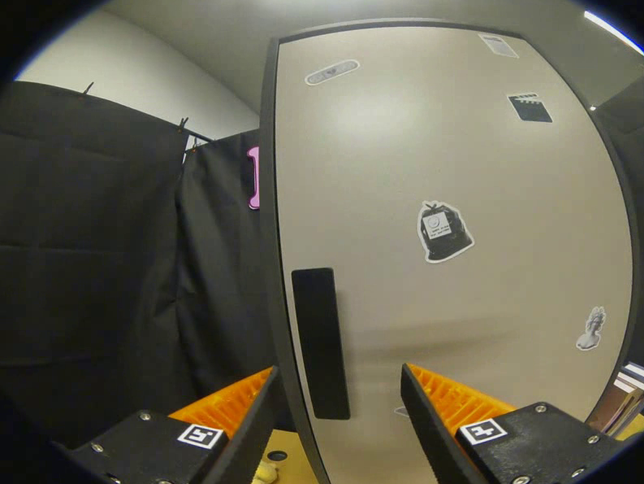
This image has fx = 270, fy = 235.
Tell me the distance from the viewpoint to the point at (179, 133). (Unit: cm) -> 113.3 cm
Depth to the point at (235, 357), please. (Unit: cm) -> 84.8 cm
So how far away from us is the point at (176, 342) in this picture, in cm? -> 81.4 cm
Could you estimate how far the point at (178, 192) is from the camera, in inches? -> 42.1 in
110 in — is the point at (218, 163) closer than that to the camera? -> yes
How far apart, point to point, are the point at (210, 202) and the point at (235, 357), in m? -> 0.720 m
